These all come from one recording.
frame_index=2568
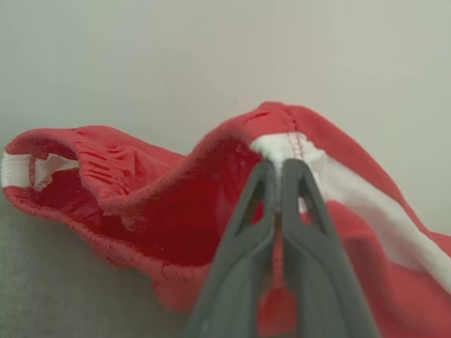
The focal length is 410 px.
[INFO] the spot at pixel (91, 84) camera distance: 15.4 in
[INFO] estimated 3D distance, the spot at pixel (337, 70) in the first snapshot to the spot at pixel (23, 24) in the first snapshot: 11.3 in
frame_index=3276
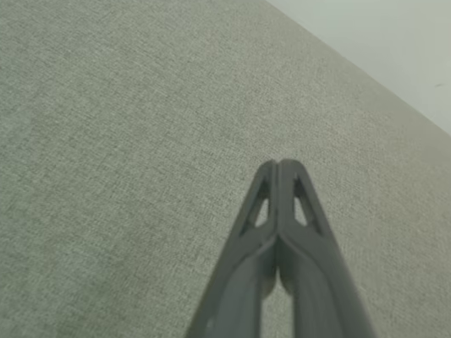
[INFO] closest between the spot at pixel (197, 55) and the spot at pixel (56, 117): The spot at pixel (56, 117)
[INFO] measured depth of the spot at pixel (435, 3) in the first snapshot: 15.1 in
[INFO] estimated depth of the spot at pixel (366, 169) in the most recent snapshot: 11.2 in
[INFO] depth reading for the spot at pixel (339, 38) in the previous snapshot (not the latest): 15.4 in
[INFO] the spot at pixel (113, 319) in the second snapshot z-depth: 6.2 in
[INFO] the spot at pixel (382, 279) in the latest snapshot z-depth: 9.0 in
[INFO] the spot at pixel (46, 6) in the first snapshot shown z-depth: 13.7 in
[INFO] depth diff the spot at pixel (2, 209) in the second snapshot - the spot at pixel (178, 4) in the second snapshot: -5.6 in
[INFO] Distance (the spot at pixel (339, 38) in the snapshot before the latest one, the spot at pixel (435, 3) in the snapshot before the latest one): 4.1 in
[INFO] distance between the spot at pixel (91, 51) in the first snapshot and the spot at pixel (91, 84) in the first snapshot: 1.2 in
